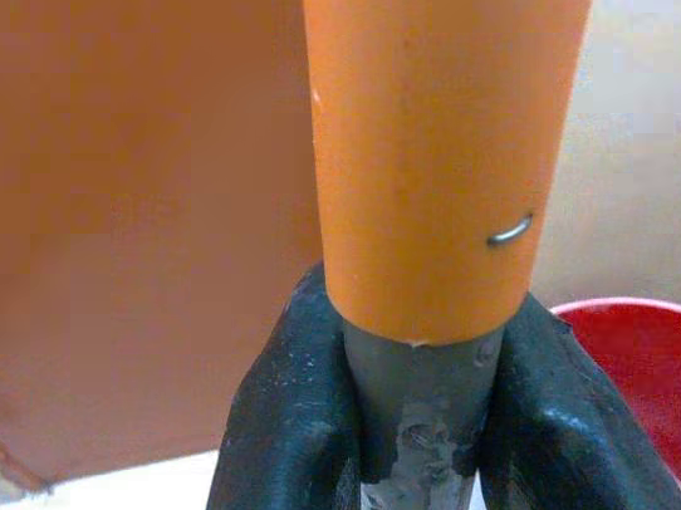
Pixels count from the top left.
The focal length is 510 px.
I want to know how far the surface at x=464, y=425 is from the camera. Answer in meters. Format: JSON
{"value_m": 0.067}

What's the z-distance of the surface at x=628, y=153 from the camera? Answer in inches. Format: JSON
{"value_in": 23.4}

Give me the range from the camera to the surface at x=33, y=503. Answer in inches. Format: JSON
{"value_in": 35.6}

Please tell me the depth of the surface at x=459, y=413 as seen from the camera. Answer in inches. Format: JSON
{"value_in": 2.6}

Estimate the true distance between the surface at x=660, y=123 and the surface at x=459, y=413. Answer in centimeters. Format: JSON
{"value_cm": 63.9}

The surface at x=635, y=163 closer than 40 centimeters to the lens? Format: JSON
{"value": false}

